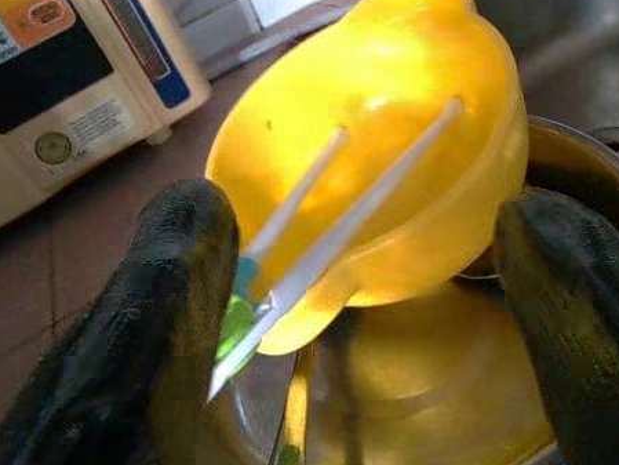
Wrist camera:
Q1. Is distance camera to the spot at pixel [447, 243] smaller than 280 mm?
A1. Yep

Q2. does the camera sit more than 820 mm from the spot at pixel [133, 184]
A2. Nope

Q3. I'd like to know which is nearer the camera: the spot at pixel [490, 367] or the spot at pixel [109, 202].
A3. Between the spot at pixel [490, 367] and the spot at pixel [109, 202], the lens is nearest to the spot at pixel [490, 367].

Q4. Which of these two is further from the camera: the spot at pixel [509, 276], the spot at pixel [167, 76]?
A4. Comparing how far the spot at pixel [509, 276] and the spot at pixel [167, 76] are from the camera, the farther is the spot at pixel [167, 76].

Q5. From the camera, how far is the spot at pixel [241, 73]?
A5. In this image, the depth of the spot at pixel [241, 73] is roughly 443 mm.

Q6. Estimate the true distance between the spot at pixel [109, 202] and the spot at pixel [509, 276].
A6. Taking depth into account, the spot at pixel [109, 202] and the spot at pixel [509, 276] are 300 mm apart.

